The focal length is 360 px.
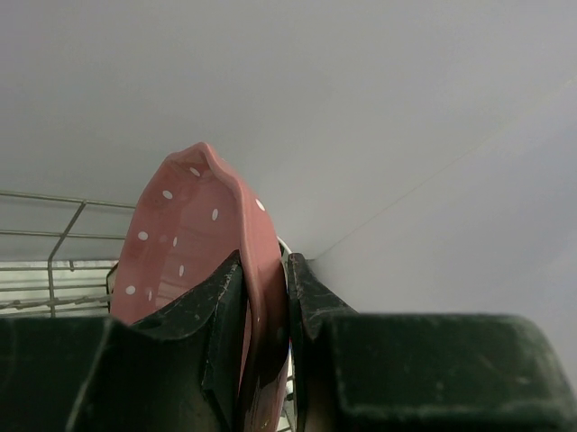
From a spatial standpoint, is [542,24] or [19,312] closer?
[19,312]

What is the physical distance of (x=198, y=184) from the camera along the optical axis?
0.220 metres

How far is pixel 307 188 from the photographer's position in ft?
1.852

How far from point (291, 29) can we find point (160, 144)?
0.550ft

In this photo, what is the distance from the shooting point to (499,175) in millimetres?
644

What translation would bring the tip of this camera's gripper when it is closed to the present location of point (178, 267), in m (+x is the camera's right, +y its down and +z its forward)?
(-0.063, 0.015, 0.085)

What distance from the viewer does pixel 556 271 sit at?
58.4 cm

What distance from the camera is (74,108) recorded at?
0.938 feet

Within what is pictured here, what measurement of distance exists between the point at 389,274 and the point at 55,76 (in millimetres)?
685

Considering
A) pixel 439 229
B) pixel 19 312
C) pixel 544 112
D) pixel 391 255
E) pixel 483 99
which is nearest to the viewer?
pixel 19 312

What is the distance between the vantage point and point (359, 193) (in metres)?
0.655

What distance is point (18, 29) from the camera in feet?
0.734

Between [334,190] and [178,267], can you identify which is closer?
[178,267]

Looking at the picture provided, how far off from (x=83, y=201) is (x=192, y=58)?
7.65 inches

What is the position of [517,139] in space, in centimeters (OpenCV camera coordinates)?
(42.3, -14.2, 62.6)

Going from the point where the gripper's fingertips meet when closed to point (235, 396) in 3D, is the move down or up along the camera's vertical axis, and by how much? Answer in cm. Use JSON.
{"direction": "down", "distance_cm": 3.0}

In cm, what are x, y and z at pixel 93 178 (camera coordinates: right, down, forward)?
(-19.5, -4.2, 36.3)

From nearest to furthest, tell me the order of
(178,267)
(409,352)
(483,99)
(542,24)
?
(409,352), (178,267), (542,24), (483,99)

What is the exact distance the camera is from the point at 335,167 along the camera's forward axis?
1.769 feet

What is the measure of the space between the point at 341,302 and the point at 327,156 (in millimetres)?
429

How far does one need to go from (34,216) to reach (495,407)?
454 millimetres

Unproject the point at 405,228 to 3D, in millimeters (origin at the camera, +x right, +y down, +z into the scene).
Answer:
(262, 19, 750)

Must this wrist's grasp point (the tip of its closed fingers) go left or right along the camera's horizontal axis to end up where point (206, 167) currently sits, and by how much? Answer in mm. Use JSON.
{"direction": "left", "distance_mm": 38}

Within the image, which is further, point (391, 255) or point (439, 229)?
point (391, 255)

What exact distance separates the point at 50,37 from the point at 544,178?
2.333ft

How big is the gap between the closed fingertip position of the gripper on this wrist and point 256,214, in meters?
0.019

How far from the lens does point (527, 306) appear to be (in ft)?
1.987
